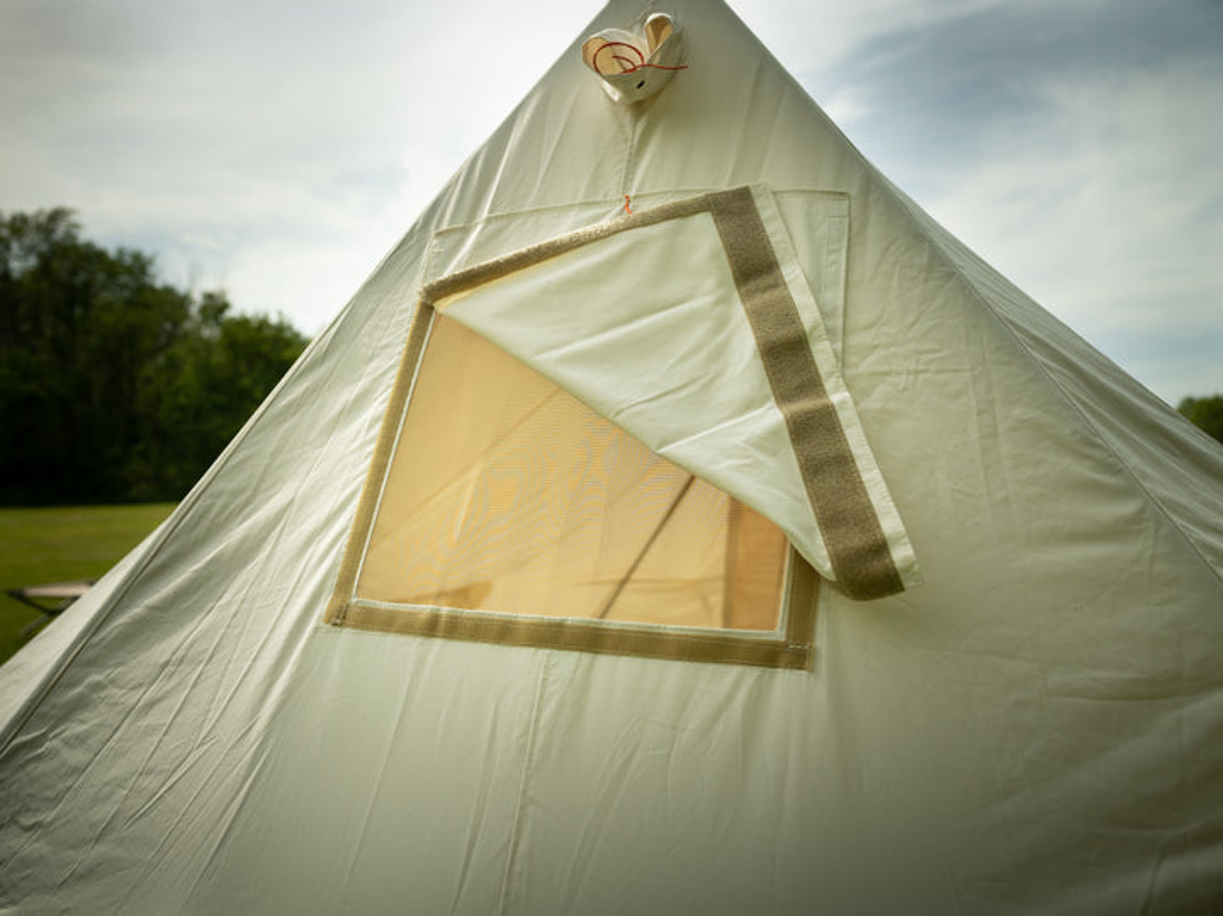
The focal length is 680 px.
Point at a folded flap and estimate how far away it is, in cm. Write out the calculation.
Position in the image: (705, 364)
Opposite edges: (546, 242), (916, 565)
Apparent size = sqrt((916 - 546)^2 + (565 - 242)^2) = 491 px
Real size ≈ 49.0 cm
Depth = focal length * real size / apparent size = 680 * 49.0 / 491 = 67.9 cm
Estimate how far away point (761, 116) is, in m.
0.770
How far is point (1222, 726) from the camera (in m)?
0.567
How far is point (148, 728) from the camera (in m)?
0.742
